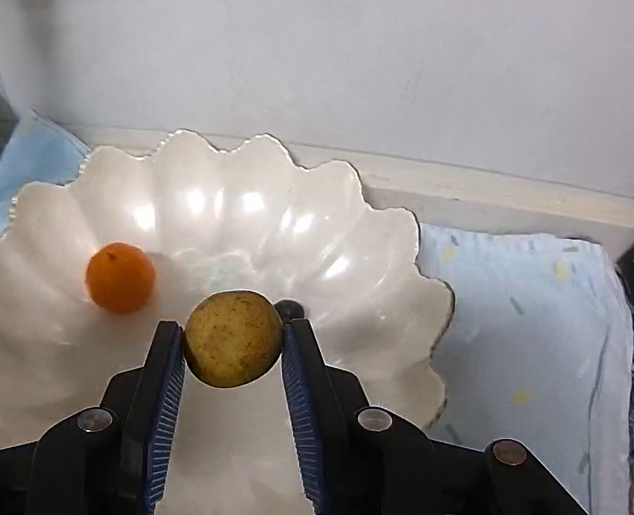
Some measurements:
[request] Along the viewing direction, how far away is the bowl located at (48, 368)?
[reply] around 24.1 cm
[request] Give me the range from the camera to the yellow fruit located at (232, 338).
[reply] around 11.3 cm
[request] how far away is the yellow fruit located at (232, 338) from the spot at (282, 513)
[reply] around 10.9 cm
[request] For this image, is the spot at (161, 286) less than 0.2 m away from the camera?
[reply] no
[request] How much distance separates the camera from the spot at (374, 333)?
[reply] around 26.7 cm
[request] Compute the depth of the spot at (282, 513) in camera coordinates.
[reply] around 17.4 cm
